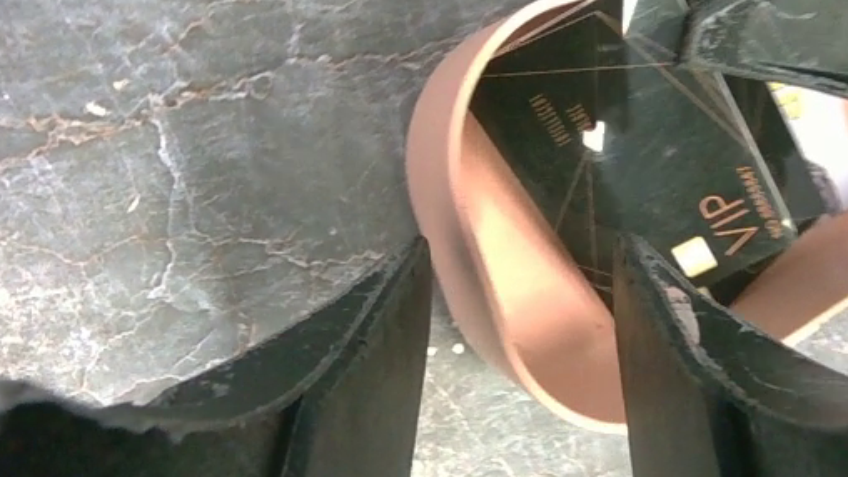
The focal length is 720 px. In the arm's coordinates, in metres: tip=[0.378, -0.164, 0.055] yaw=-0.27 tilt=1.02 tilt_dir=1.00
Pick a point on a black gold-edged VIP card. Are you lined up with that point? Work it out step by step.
Black gold-edged VIP card: at (618, 130)
Going straight down, the gripper lands at: (448, 245)
Offset right in the image ~ 0.030 m
Offset up in the image ~ 0.027 m
Image right, in the arm's axes = (cos(yaw), sin(yaw)) = (cos(-0.27), sin(-0.27)) = (0.964, -0.267)
Image up, in the arm's axes = (-sin(yaw), cos(yaw)) = (0.267, 0.964)
Move = offset right * image right + offset up * image up = 0.030 * (0.964, -0.267) + 0.027 * (0.267, 0.964) = (0.036, 0.018) m
New position = tip + move = (0.378, -0.164) + (0.036, 0.018) = (0.414, -0.146) m
Length of the move = sqrt(0.036**2 + 0.018**2) = 0.040 m
Lined up (within 0.02 m)? 0.040 >= 0.02, so no
